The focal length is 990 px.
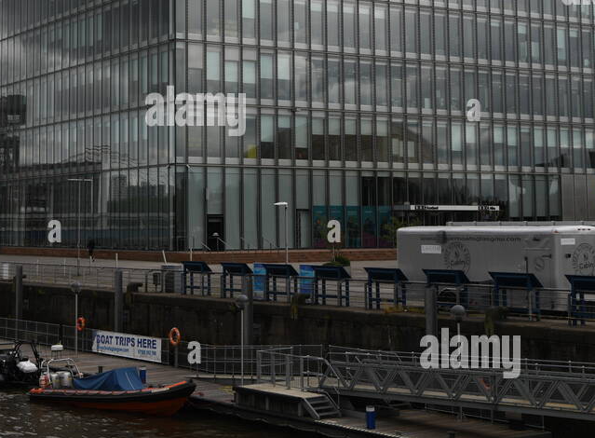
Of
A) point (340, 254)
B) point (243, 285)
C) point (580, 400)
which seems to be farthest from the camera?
point (340, 254)

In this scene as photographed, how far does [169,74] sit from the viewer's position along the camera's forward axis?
70343 millimetres

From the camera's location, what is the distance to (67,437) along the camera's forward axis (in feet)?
100

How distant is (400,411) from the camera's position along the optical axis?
31.6 metres

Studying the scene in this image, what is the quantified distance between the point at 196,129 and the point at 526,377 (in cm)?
4697

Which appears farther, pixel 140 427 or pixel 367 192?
pixel 367 192

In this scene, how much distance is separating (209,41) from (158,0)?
4886mm

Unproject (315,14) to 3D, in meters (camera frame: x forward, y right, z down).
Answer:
(76.12, 1.37, -15.72)

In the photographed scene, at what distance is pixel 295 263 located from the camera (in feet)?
227

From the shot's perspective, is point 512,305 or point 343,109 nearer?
point 512,305

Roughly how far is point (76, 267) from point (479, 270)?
2681 cm

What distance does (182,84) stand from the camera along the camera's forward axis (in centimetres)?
7024

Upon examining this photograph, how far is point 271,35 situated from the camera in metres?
74.2

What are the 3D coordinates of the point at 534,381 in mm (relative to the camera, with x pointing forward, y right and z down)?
(27295, 6176, 4247)

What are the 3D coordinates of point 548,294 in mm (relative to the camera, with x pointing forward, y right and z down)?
(33317, 8057, 2380)

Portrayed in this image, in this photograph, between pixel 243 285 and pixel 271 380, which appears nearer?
pixel 271 380

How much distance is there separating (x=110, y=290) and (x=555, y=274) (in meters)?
22.3

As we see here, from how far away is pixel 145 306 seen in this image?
4560 cm

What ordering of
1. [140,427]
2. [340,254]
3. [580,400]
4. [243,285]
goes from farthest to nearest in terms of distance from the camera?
[340,254] → [243,285] → [140,427] → [580,400]

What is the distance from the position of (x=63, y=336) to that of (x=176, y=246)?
2115 centimetres

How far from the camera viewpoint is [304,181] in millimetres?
75361

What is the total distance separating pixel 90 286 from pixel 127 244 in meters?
24.7

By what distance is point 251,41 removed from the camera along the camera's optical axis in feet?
240
